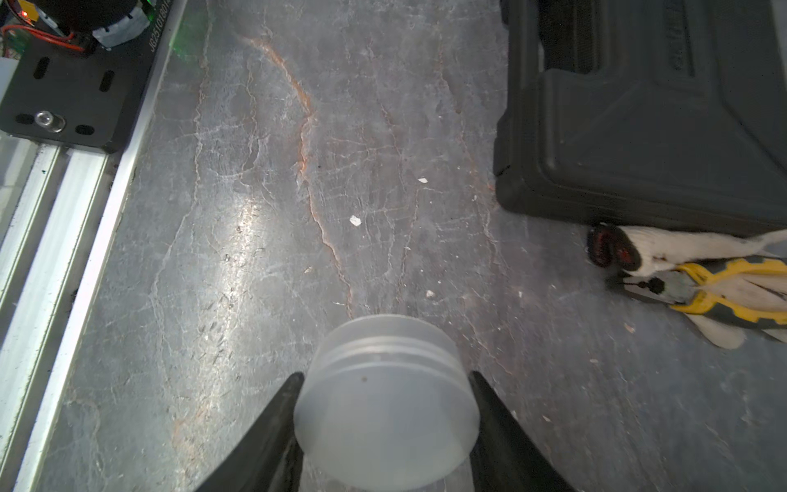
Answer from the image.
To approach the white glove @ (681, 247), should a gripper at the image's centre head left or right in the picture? right
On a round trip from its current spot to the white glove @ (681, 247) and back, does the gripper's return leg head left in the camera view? yes
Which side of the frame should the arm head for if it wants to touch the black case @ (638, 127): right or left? right
